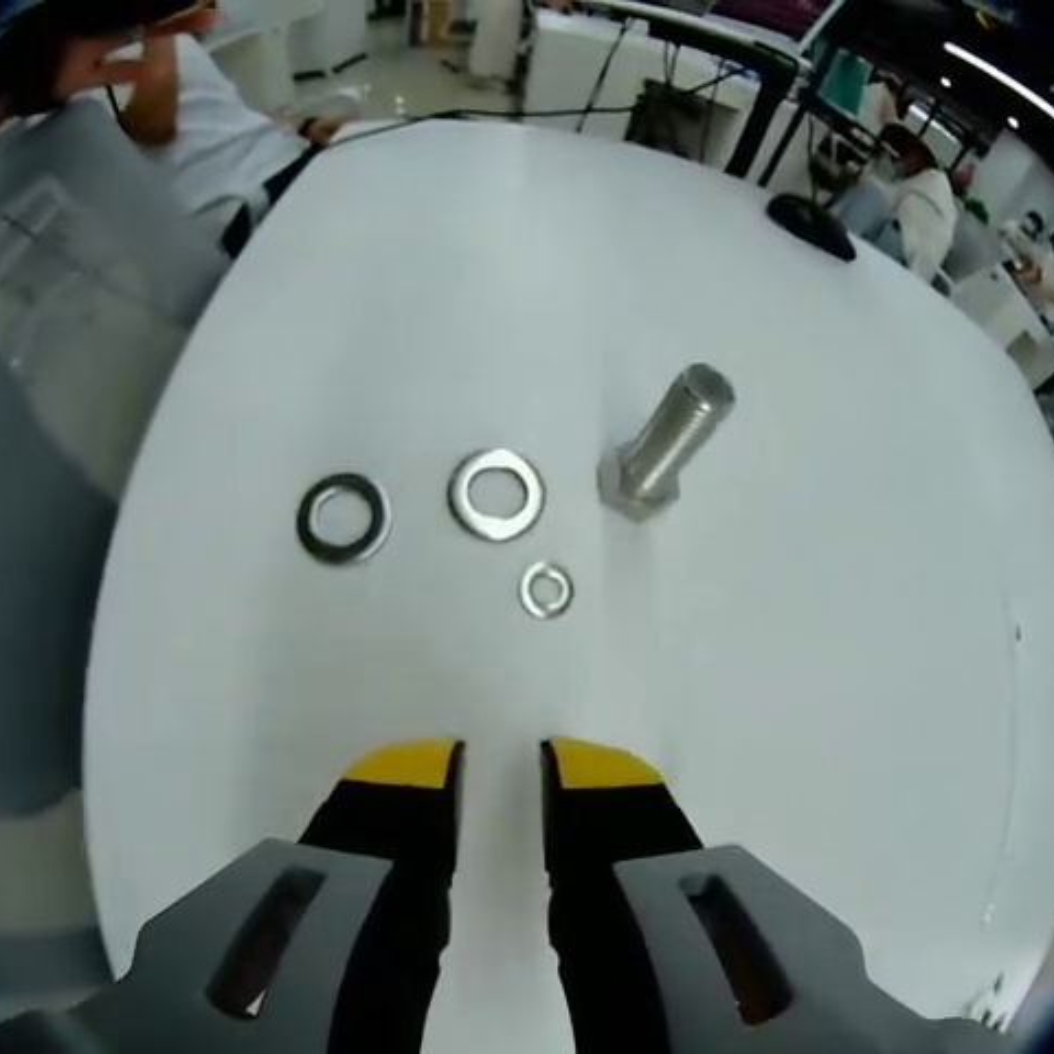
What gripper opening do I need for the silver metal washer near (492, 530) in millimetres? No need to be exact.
35 mm
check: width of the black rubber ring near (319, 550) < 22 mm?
no
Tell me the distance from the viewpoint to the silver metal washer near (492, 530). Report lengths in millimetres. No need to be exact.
167 mm
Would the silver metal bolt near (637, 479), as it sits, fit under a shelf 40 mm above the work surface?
no
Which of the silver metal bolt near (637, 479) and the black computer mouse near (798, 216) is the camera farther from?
the black computer mouse
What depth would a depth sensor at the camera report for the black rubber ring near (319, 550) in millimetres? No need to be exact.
159 mm
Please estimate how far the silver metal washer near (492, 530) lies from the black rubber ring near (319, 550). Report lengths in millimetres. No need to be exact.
63 mm
